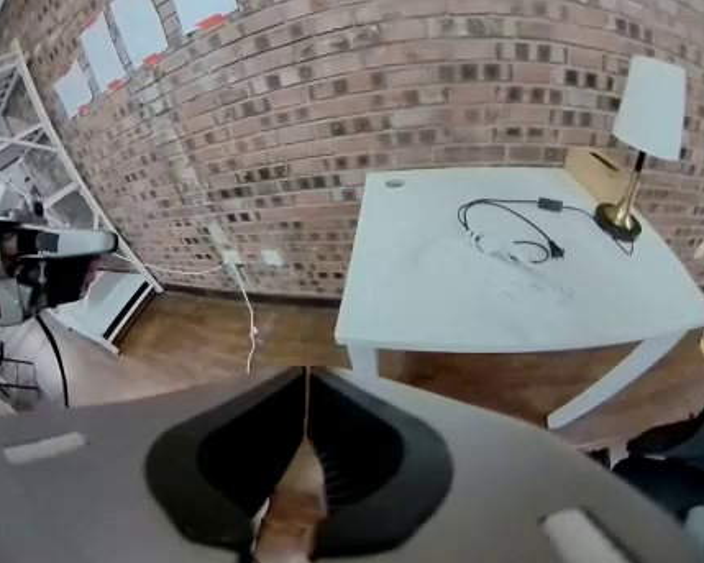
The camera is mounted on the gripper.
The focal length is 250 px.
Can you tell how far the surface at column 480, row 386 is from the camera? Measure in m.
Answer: 1.029
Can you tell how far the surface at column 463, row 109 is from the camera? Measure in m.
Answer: 0.599
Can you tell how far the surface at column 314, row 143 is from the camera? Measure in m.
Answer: 0.726
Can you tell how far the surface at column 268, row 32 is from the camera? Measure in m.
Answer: 0.462
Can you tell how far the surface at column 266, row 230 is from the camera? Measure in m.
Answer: 1.040
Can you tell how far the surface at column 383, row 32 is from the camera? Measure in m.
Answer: 0.463
